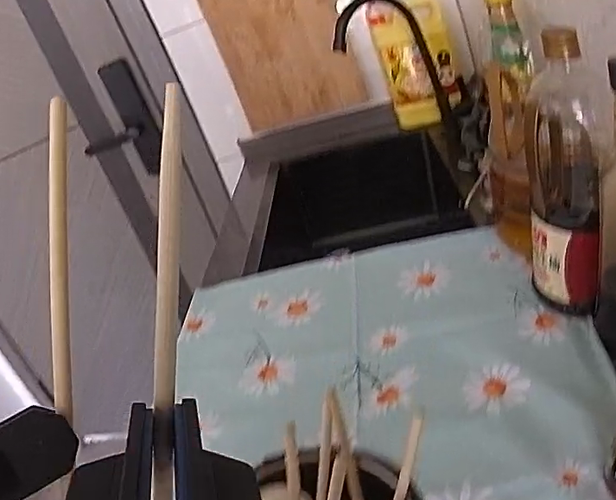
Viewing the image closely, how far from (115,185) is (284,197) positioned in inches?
18.22

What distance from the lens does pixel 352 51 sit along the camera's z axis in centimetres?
99.3

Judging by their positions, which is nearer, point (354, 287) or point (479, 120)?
point (354, 287)

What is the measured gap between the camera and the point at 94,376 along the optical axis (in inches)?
60.35

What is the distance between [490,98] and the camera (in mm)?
515

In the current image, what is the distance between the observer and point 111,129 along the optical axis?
112.4 cm

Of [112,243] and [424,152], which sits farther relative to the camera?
[112,243]

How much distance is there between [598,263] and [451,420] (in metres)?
0.194

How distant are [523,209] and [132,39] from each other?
0.846 m

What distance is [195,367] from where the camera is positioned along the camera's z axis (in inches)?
22.47

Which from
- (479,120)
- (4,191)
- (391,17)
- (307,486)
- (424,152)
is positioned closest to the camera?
(307,486)

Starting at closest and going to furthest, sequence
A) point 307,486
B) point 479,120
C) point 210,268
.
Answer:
point 307,486
point 210,268
point 479,120

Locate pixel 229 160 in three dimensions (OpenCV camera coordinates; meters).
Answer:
(-0.167, -0.197, 1.144)

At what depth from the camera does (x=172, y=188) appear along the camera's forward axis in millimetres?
118

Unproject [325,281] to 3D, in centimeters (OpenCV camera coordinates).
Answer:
(2.1, 3.7, 65.1)

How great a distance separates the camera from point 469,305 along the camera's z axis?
54.0cm

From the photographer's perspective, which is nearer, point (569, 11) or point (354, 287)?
point (569, 11)

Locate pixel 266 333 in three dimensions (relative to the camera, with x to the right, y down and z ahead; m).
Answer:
(-0.046, 0.094, 0.592)

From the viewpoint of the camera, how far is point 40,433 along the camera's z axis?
110 mm

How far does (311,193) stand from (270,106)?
194 millimetres

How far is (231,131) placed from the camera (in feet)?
3.636

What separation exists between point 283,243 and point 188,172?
0.417 metres

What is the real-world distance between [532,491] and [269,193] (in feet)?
2.297
